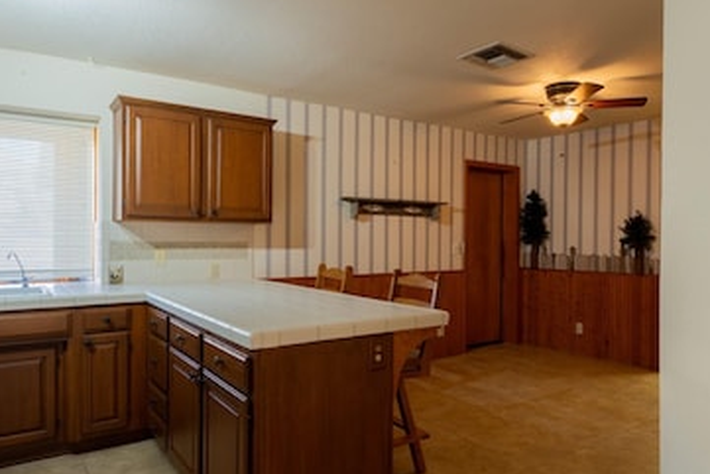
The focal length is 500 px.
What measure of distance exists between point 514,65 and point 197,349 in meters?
2.65

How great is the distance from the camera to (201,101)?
3.86 metres

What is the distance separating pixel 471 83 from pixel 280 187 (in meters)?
1.74

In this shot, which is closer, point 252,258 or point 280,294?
point 280,294

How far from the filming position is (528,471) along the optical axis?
2649 mm

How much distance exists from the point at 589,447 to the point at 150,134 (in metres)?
3.31

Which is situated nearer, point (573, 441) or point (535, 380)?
point (573, 441)

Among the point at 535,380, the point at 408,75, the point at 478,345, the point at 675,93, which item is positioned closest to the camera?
the point at 675,93

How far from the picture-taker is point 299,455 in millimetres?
1811

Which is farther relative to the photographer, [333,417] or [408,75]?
[408,75]

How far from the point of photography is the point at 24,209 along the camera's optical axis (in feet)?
10.9

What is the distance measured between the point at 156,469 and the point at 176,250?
155cm

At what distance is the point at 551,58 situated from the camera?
3.18 m

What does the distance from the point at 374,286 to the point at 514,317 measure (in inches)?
79.7

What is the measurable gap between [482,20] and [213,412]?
234 cm

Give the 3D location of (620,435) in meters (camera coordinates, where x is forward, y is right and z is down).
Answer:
(3.11, 1.66, 1.24)

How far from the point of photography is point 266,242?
4.16m

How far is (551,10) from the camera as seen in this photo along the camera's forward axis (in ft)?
8.38

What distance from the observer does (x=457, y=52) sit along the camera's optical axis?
3144 mm

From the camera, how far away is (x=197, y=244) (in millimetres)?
3819

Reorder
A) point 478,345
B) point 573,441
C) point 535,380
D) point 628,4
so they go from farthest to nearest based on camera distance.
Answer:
point 478,345 > point 535,380 > point 573,441 > point 628,4

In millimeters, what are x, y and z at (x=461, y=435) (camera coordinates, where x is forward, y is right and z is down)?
(3122, 664, 1243)

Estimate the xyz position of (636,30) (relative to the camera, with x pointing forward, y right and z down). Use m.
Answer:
(2.76, 1.55, -1.14)
